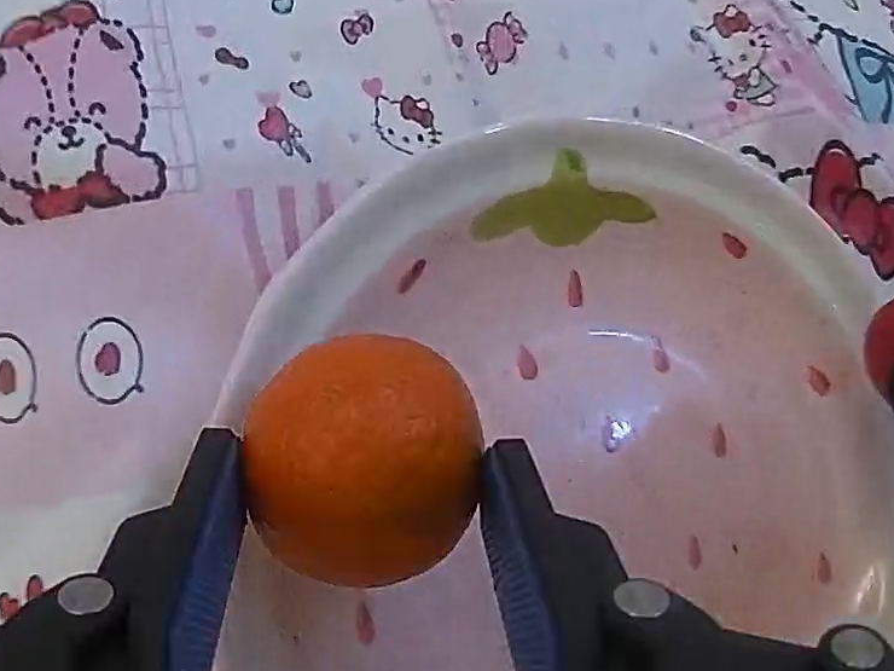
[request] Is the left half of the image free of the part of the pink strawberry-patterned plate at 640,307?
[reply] yes
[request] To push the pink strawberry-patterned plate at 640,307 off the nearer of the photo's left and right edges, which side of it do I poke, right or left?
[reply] left
